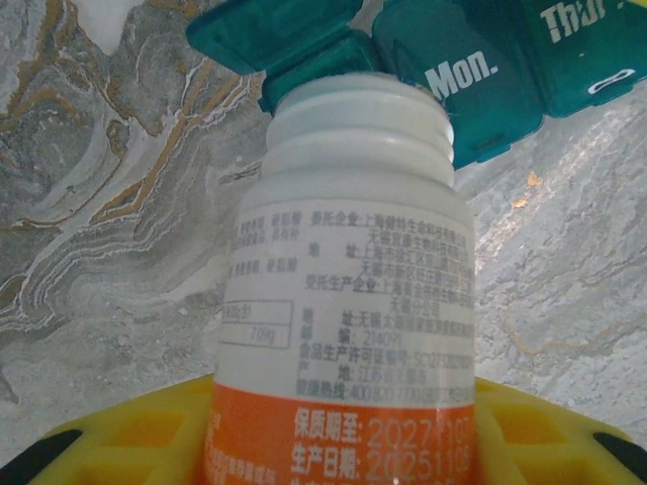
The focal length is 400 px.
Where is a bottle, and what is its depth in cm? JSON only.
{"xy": [345, 374], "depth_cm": 5.2}
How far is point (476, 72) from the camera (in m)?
0.09
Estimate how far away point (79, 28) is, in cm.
10.6
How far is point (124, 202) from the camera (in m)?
0.12
